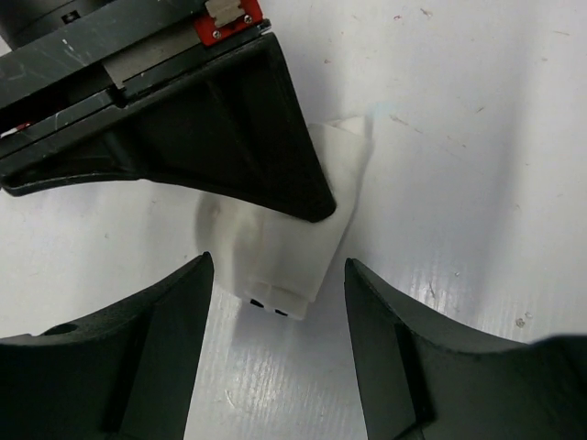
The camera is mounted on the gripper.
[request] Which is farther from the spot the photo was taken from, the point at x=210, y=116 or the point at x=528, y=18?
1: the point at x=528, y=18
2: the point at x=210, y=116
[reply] 1
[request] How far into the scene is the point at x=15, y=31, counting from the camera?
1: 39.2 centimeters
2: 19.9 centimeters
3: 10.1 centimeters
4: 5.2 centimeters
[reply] 3
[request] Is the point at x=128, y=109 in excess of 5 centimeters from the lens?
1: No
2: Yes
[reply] 2
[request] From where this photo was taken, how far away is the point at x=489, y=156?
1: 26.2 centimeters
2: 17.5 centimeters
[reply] 2
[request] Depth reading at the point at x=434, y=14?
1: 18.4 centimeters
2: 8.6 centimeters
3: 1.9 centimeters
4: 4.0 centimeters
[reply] 1
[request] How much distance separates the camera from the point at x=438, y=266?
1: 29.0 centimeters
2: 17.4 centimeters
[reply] 2
